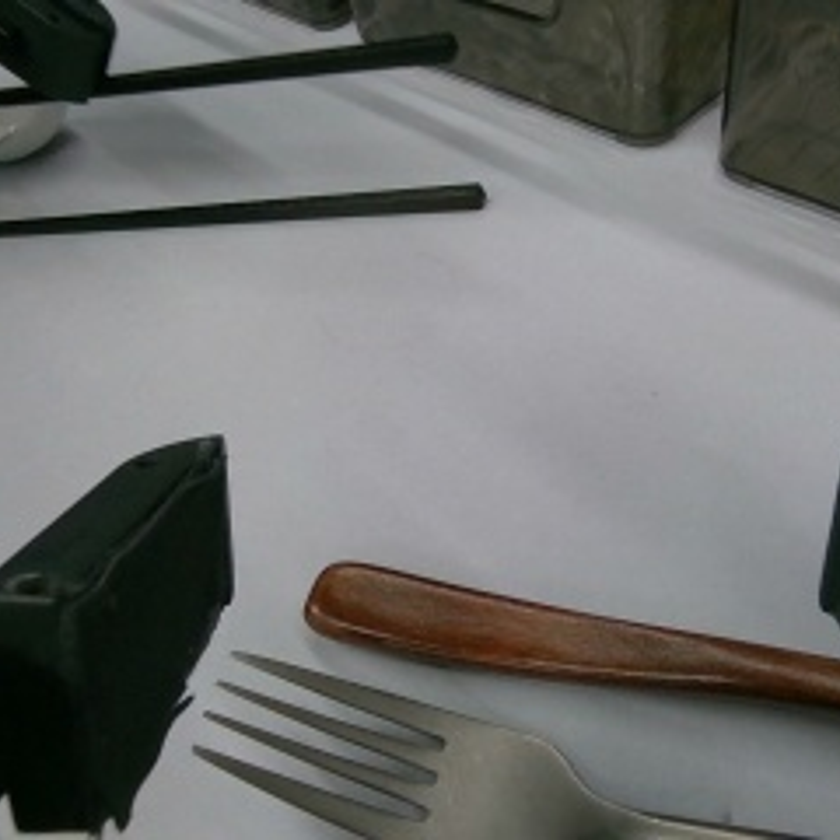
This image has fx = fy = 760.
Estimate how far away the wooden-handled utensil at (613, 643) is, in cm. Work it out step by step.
Actual span ≈ 1.1 cm
Opposite edges: (606, 682), (618, 620)
Span in the image = √((618 − 606)² + (682 − 620)²) = 63 px
Depth = focal length × actual span ÷ span in the image = 760 × 1.1 ÷ 63 = 13.3 cm
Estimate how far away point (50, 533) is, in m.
0.07
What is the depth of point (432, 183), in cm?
24.2
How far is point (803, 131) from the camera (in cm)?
19.0
